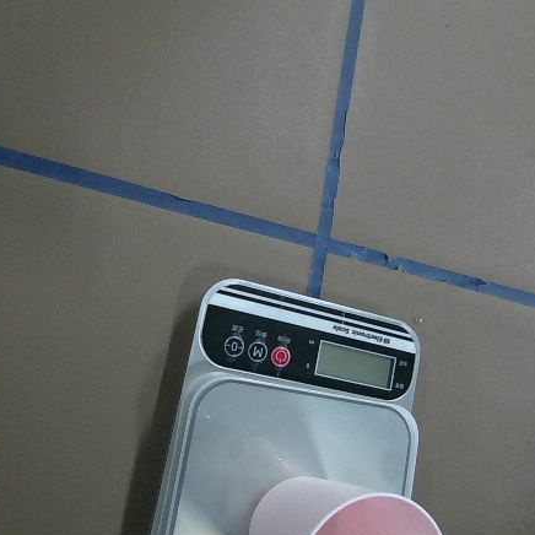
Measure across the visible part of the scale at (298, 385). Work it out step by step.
Actual span ≈ 14.6 cm
Edge pixels: (174, 430), (411, 483)
Span in the image = sqrt((411 - 174)^2 + (483 - 430)^2) = 243 px
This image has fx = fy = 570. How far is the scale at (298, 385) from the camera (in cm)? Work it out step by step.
Distance from the camera = focal length * actual span / span in the image = 570 * 14.6 / 243 = 34.2 cm
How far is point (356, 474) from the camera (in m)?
0.332
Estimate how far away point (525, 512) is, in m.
0.416
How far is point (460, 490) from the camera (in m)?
0.396
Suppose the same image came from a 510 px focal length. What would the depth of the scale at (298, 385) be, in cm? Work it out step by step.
Distance from the camera = focal length * actual span / span in the image = 510 * 14.6 / 243 = 30.6 cm
